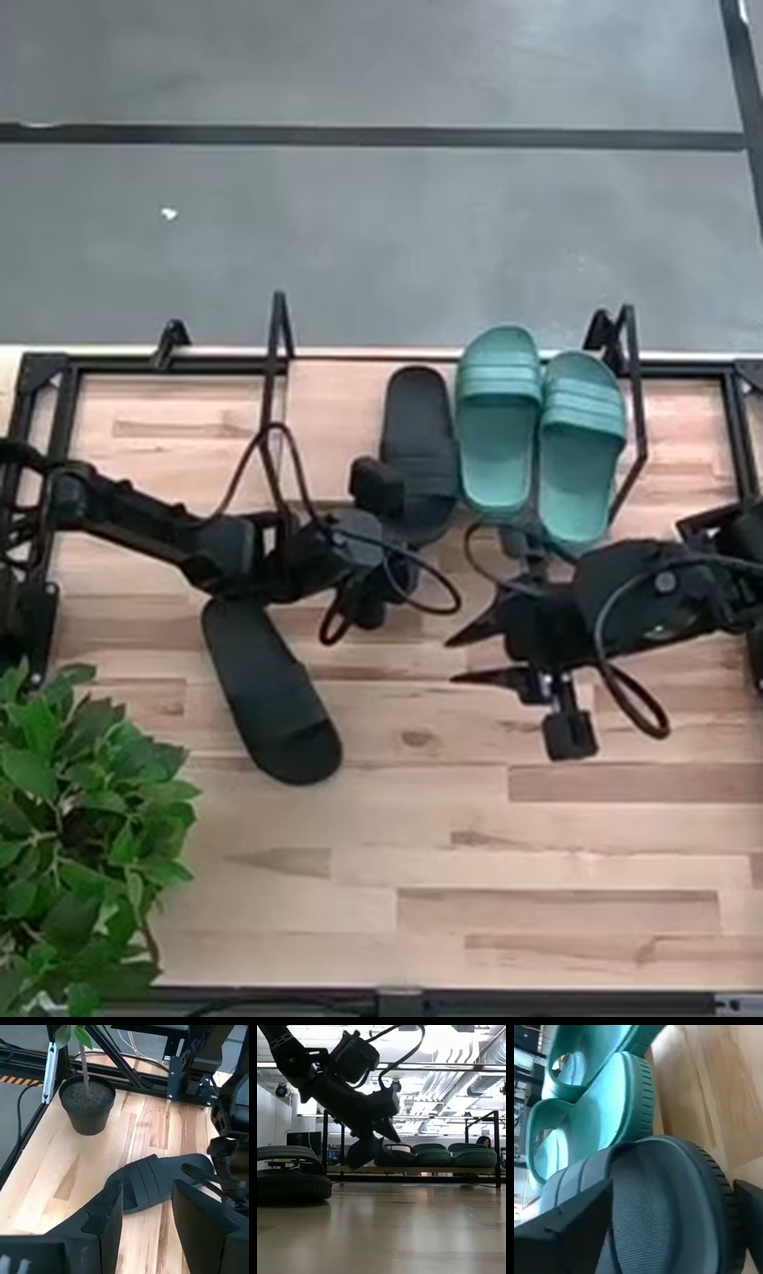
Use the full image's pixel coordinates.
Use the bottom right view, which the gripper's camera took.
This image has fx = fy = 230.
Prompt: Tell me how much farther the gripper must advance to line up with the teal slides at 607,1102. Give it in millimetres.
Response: 84mm.

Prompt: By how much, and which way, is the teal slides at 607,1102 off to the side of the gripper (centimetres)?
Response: 4.9cm to the left.

